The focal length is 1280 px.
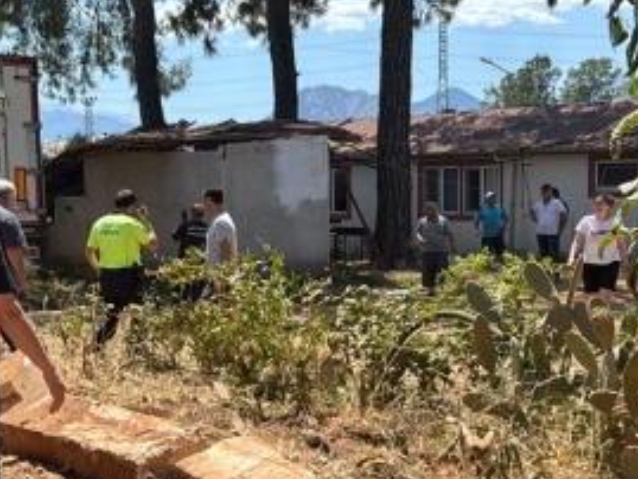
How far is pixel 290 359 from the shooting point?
6383mm

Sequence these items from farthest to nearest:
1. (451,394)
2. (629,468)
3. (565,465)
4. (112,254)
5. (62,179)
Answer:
(62,179), (112,254), (451,394), (565,465), (629,468)

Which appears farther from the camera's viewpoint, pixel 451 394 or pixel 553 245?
pixel 553 245

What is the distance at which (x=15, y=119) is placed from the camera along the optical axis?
16.6m

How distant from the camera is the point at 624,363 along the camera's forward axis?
4940 millimetres

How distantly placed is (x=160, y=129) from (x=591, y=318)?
2164 centimetres

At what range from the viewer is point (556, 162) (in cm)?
2643

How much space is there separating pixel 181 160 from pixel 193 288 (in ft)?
45.6

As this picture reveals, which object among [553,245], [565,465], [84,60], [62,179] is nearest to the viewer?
[565,465]

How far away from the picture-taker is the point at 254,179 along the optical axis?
860 inches

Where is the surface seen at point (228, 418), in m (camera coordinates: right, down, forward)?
(-0.42, 0.84, 5.99)

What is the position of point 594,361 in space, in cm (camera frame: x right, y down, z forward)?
(96, 43, 447)

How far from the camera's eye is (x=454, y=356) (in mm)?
6339

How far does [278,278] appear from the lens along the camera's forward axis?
22.2 ft

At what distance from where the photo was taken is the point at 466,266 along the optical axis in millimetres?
6779

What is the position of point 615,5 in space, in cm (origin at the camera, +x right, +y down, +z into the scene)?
(71, -56, 310)

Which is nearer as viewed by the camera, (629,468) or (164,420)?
(629,468)

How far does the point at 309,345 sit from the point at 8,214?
2.94m

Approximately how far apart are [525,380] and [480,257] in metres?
1.69

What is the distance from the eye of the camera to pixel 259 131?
22645 mm

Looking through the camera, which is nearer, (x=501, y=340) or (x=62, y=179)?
(x=501, y=340)

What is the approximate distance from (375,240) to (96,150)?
542cm

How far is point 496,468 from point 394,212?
18579mm
